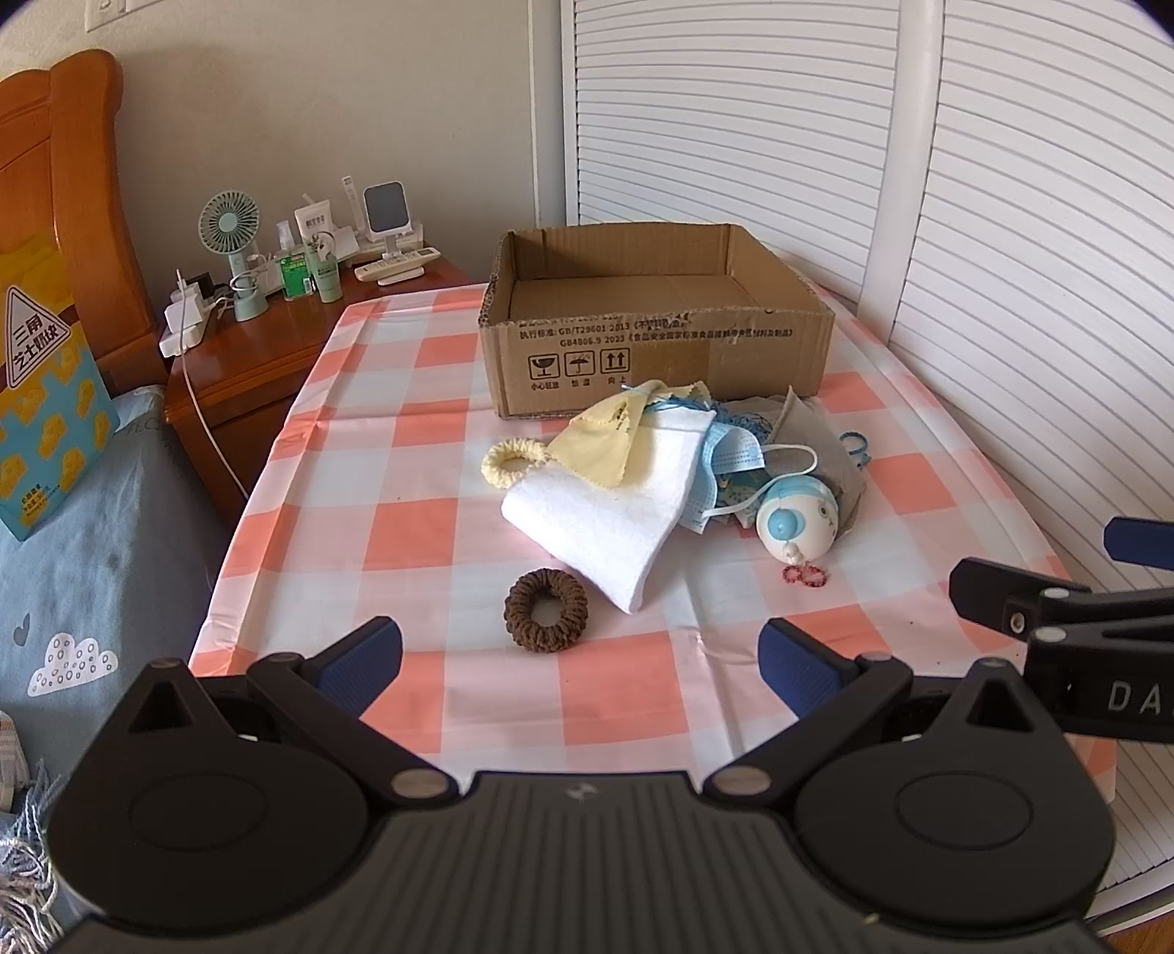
the brown knitted scrunchie width across = 3.9 cm
the white towel seen at (609,534)–the brown knitted scrunchie seen at (536,637) distance = 6.1 cm
farther item, the brown knitted scrunchie vs the cardboard box = the cardboard box
